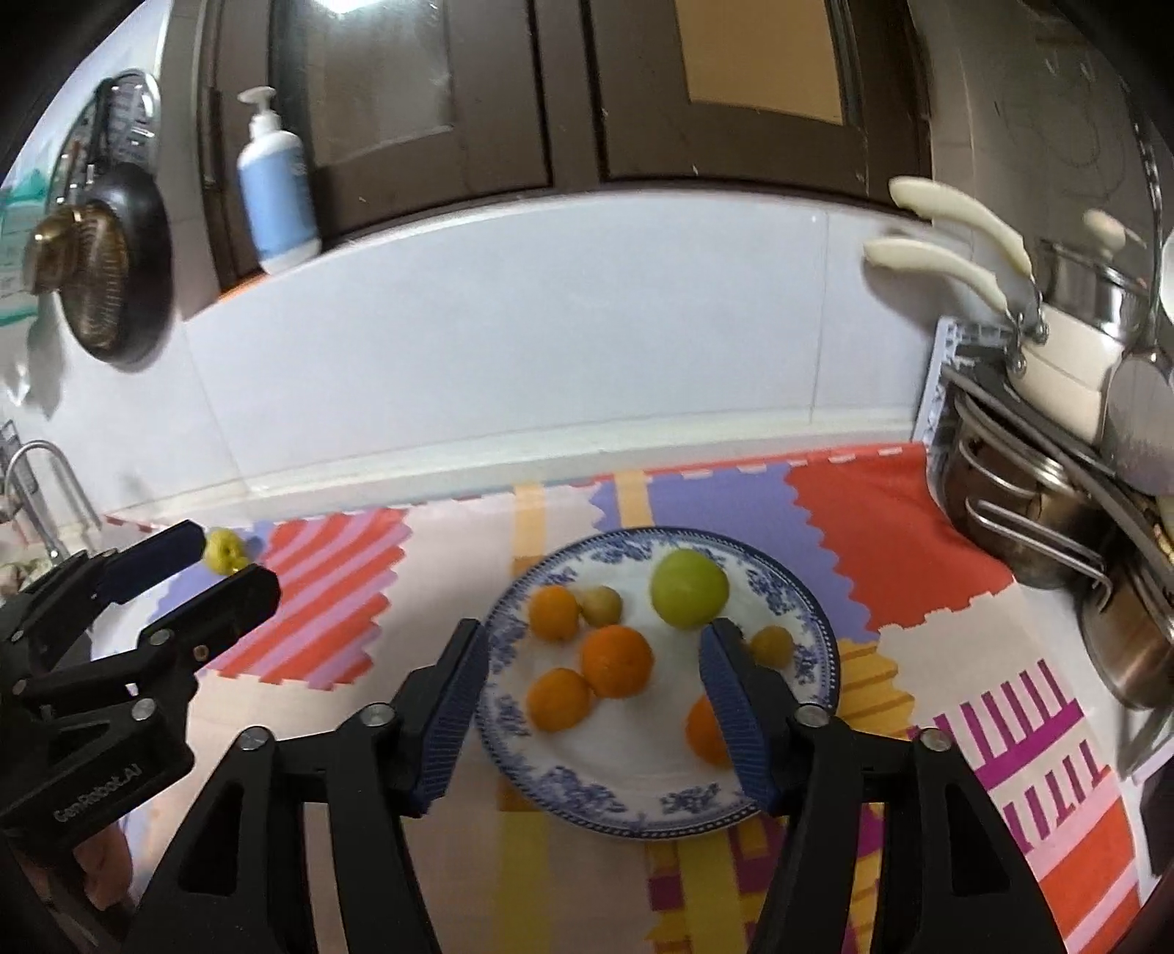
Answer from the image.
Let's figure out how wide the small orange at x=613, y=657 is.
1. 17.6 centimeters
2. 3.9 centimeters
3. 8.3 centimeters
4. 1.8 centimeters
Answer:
2
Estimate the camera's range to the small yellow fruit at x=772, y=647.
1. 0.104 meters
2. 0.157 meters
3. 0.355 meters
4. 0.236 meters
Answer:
4
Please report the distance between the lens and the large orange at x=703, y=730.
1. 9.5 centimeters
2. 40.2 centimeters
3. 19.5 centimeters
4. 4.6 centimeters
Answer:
3
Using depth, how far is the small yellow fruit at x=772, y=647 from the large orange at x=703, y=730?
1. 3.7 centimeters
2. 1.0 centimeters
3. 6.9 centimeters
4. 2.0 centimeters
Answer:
3
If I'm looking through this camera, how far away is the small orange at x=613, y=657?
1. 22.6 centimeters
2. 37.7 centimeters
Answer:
1
